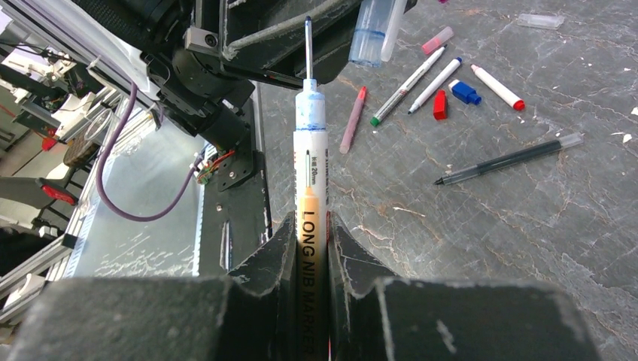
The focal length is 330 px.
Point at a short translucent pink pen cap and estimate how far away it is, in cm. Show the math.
Pixel: (446, 34)
Endpoints: (424, 51), (451, 30)
Size in pixels = √((451 − 424)² + (51 − 30)²) = 34 px
True size ≈ 4.1 cm
Distance from the camera = focal length × true size / size in pixels = 330 × 4.1 / 34 = 39.8 cm
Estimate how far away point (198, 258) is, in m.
0.441
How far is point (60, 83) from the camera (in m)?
1.136
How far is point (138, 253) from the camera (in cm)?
53.3
